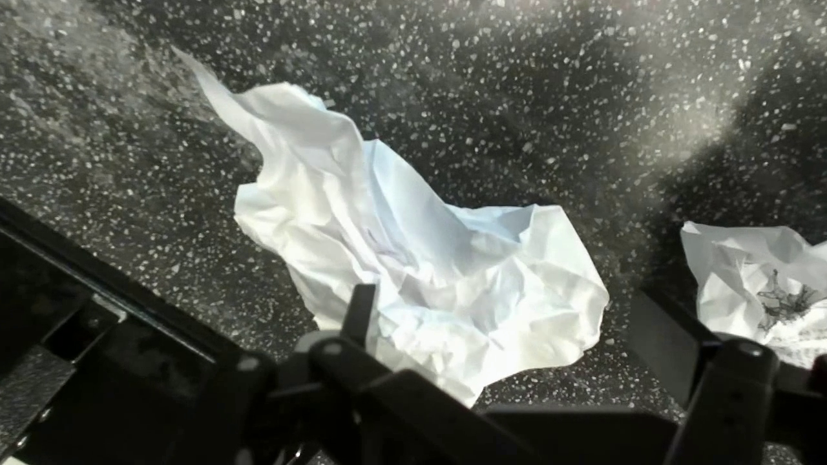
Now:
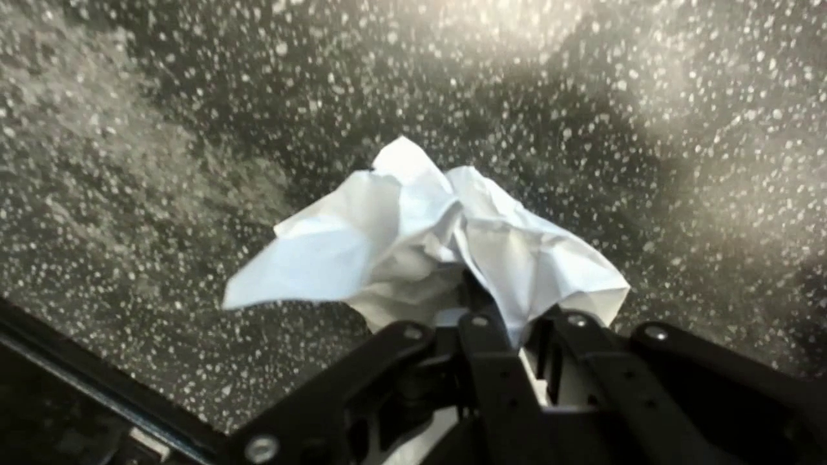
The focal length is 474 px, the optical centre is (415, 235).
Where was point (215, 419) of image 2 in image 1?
[167, 294]
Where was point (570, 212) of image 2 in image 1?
[457, 115]
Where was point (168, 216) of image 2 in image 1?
[117, 112]
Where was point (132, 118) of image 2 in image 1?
[81, 21]
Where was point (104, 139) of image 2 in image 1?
[58, 40]
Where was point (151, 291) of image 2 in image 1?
[106, 179]
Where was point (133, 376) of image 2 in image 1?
[95, 254]
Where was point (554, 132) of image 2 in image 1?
[442, 44]
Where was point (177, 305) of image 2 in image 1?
[129, 191]
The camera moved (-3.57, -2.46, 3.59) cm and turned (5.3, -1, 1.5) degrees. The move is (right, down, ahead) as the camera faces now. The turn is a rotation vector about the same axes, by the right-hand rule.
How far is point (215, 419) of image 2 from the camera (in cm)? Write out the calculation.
In image 1: (167, 294)
Lens distortion: small
Corrected for the turn = (167, 294) rotated by (-5.3, 1, -1.5) degrees = (176, 345)
Parallax in y = 345 - 419 = -74 px
Pixels from centre = 345 - 235 = 110 px
Depth = (focal length × move down - pixels from centre × move ahead) / parallax = (474 × (-2.46) - 110 × 3.59) / (-74) = (-1166.04 - 394.9) / (-74) = -1560.94 / (-74) = 21.1 cm
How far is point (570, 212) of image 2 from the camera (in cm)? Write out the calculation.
In image 1: (457, 115)
Lens distortion: small
Corrected for the turn = (457, 115) rotated by (-5.3, 1, -1.5) degrees = (462, 159)
Parallax in x = 462 - 570 = -108 px
Pixels from centre = 462 - 415 = 47 px
Depth = (focal length × move right - pixels from centre × move ahead) / parallax = (474 × (-3.57) - 47 × 3.59) / (-108) = (-1692.18 - 168.73) / (-108) = -1860.91 / (-108) = 17.2 cm
